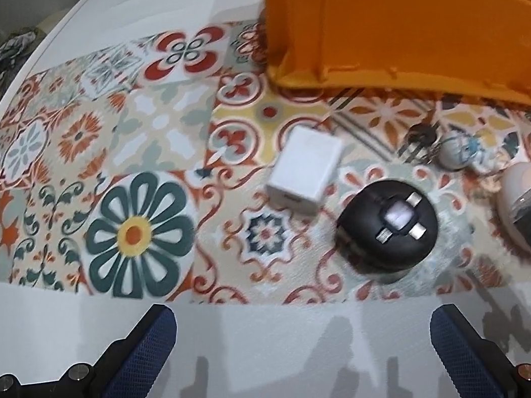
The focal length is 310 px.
[request] Should a rope on the round black puck be pulled leftwards to centre it in the frame?
[reply] yes
[request] Slicing the image top to bottom at a point between the round black puck and the white block at column 306, row 171, would the white block at column 306, row 171 be in the right or left half?
[reply] left
